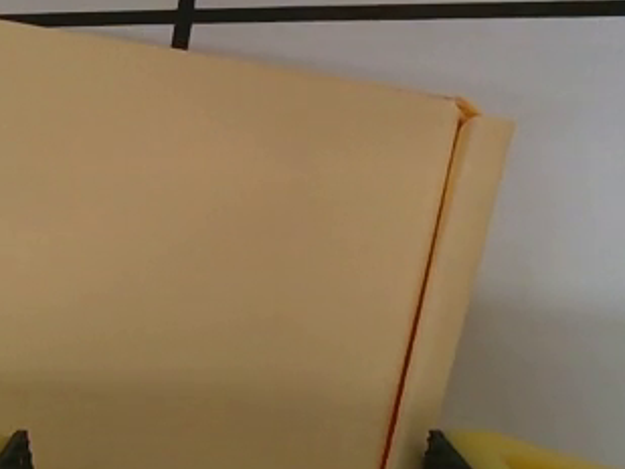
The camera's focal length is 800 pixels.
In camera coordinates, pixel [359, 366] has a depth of 10.5 centimeters.
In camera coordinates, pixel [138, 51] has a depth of 12.3 centimeters.
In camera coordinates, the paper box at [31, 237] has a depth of 11.2 centimeters.
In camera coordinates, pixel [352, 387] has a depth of 10.4 centimeters.
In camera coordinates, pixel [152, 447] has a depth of 10.2 centimeters.
